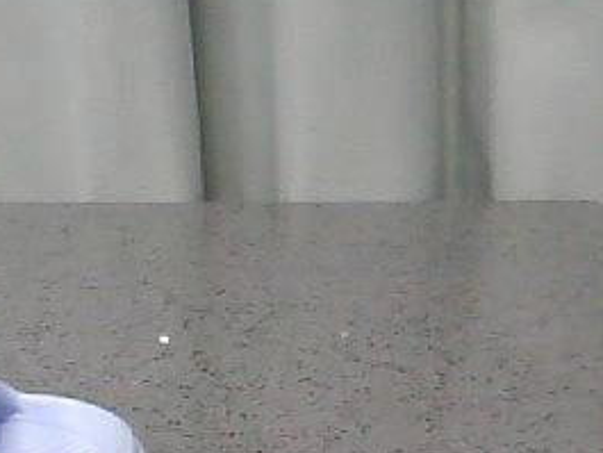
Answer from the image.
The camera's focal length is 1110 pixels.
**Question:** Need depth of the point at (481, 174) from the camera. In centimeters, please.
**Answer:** about 66.6 cm

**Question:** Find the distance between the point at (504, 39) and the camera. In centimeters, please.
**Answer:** about 63.8 cm

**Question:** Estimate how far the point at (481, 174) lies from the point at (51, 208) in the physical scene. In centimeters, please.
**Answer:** about 25.2 cm

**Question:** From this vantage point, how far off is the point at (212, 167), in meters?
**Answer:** about 0.656 m

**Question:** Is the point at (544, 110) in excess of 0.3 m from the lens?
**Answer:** yes

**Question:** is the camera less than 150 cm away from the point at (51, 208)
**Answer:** yes

